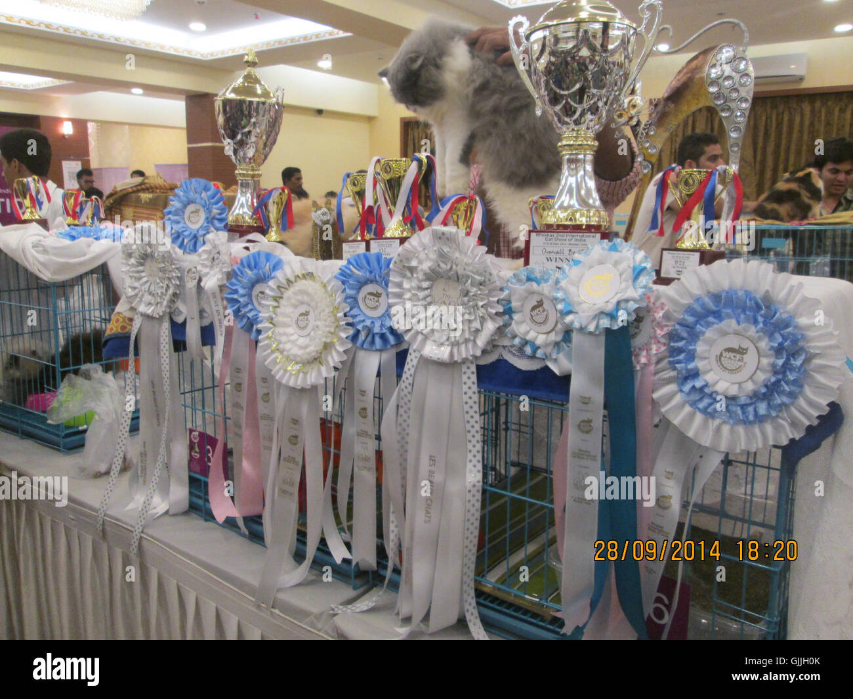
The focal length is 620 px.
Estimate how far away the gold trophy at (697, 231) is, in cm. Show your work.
Opposite edges: (677, 167), (677, 278)
Actual size ≈ 15.9 cm
Size in the image = 278 - 167 = 111 px
Depth = focal length * actual size / size in the image = 620 * 15.9 / 111 = 88.8 cm
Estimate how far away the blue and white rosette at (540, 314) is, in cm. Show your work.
Opposite edges: (540, 266), (557, 373)
Actual size ≈ 14.1 cm
Size in the image = sqrt((557 - 540)^2 + (373 - 266)^2) = 108 px
Depth = focal length * actual size / size in the image = 620 * 14.1 / 108 = 80.9 cm
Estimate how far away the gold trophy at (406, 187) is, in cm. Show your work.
Opposite edges: (417, 161), (391, 238)
Actual size ≈ 13.7 cm
Size in the image = sqrt((417 - 391)^2 + (238 - 161)^2) = 81 px
Depth = focal length * actual size / size in the image = 620 * 13.7 / 81 = 104.9 cm
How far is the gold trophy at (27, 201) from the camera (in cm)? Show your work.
Opposite edges: (28, 177), (30, 222)
Actual size ≈ 15.5 cm
Size in the image = sqrt((30 - 28)^2 + (222 - 177)^2) = 45 px
Depth = focal length * actual size / size in the image = 620 * 15.5 / 45 = 213.6 cm
